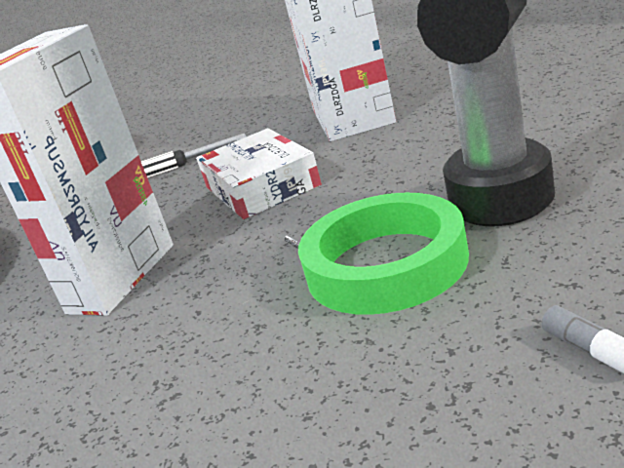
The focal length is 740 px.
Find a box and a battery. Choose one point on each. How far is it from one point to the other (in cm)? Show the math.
Box: at (76, 172), depth ≈ 47.0 cm
Battery: at (585, 336), depth ≈ 34.3 cm
Offset across the image ≈ 29.1 cm
Depth offset = 47.0 - 34.3 = 12.7 cm
Total distance = √(offset across the image² + depth offset²) = √(29.1² + 12.7²) = 31.8 cm
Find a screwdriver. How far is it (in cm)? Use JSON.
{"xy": [181, 158], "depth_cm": 69.8}
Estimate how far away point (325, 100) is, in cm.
65.1
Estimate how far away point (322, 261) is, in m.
0.44
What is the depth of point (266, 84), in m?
0.88
